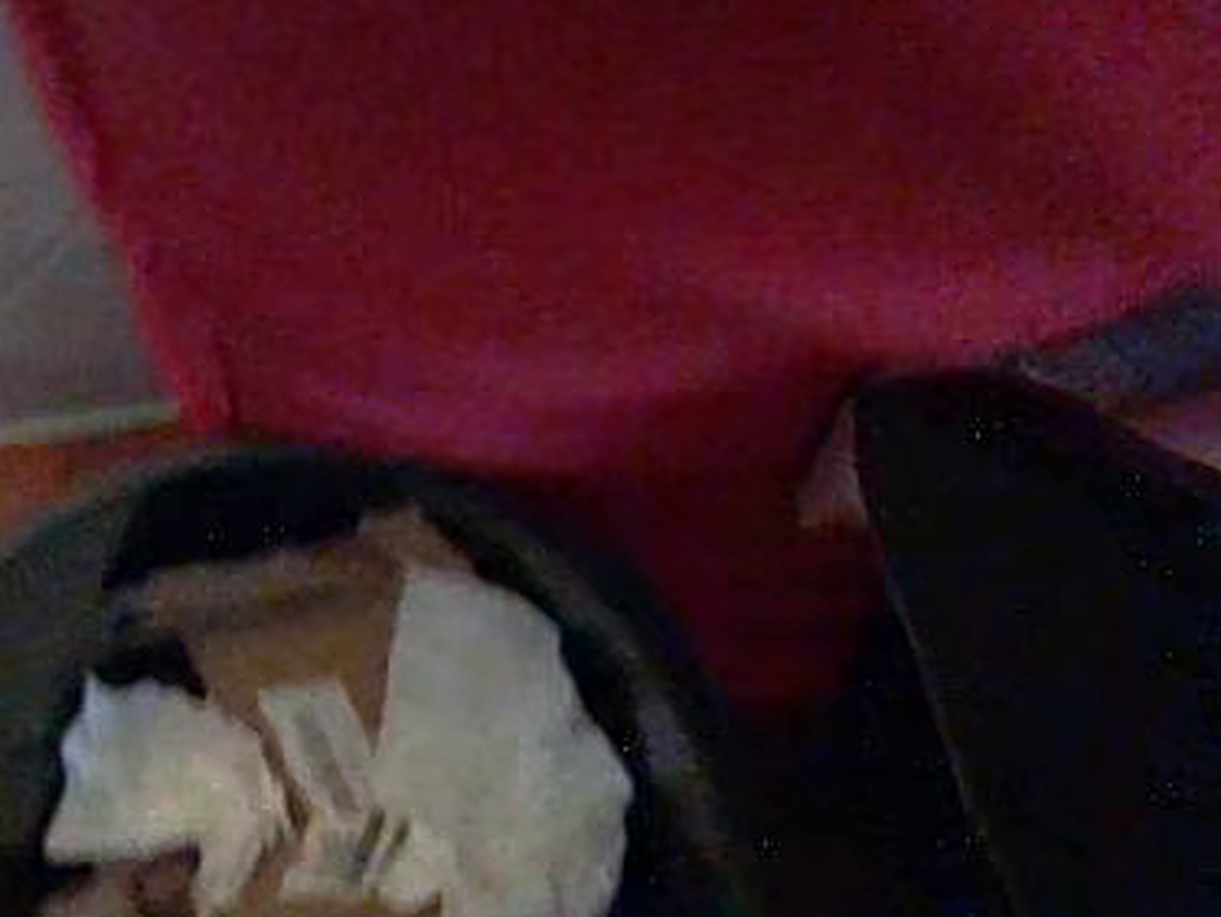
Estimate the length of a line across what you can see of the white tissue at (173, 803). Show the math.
True span ≈ 9.2 cm
Endpoints: (64, 747), (265, 850)
Apparent span = √((265 − 64)² + (850 − 747)²) = 226 px
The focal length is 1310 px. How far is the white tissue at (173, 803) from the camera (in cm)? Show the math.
Distance from the camera = focal length × true span / apparent span = 1310 × 9.2 / 226 = 53.3 cm
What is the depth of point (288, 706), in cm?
52.8
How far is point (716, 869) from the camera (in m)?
0.408
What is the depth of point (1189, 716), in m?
0.067
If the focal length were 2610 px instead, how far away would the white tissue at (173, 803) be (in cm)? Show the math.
Distance from the camera = focal length × true span / apparent span = 2610 × 9.2 / 226 = 106.2 cm
